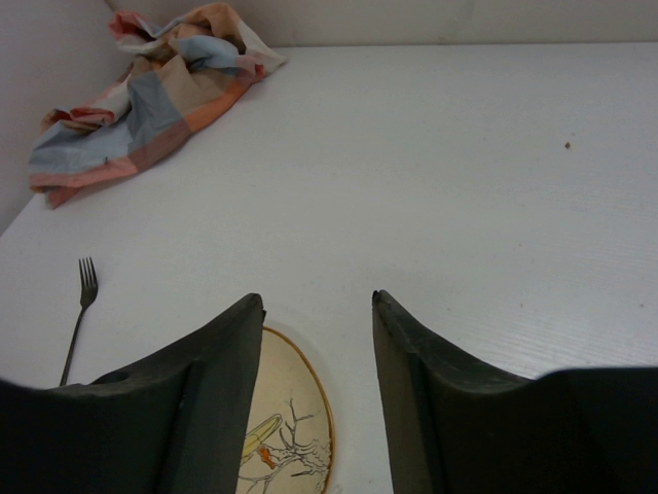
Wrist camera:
As far as I can tell, point 234,257 is 0.458m from the camera.
In this image, the depth of point 547,208 is roughly 0.379m.
Point 398,87 appears at a camera distance of 0.525m.
Point 328,148 is at a depth of 0.502m.
The estimated distance from point 375,76 to point 316,303 is 0.333m.
